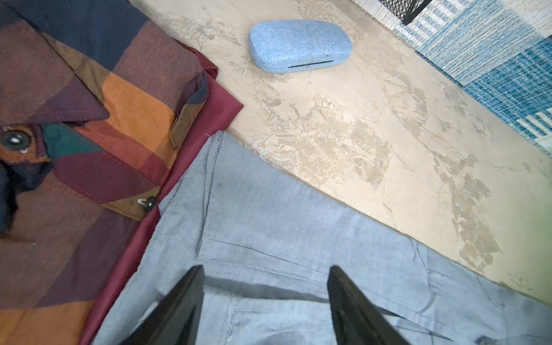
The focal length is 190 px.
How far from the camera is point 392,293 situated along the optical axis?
0.223 m

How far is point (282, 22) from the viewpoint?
0.257 metres

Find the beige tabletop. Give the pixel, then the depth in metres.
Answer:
(388, 134), 0.304 metres

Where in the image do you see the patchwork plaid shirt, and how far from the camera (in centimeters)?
(89, 119), 13.6 centimeters

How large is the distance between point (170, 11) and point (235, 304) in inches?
12.99

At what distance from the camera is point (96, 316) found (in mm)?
150

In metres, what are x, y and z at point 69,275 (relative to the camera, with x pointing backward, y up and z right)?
(-0.126, -0.067, -0.127)

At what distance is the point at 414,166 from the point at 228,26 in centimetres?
34.3

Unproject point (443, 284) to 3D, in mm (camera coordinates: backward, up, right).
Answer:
(-244, -139, 226)

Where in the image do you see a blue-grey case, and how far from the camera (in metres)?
(300, 44), 0.251 metres

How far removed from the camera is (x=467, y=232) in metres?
0.296

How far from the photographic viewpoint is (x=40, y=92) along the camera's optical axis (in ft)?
0.423

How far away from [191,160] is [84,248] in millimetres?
98

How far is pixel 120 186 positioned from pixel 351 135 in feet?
0.911

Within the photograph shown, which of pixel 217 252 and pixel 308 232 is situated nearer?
pixel 217 252

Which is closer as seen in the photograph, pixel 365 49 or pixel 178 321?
pixel 178 321

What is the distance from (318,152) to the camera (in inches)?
10.25

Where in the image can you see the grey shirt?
[269,215]

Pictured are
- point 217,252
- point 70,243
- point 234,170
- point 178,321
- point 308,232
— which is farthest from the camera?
point 308,232

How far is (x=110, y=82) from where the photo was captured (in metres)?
0.140

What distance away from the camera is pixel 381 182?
10.84 inches
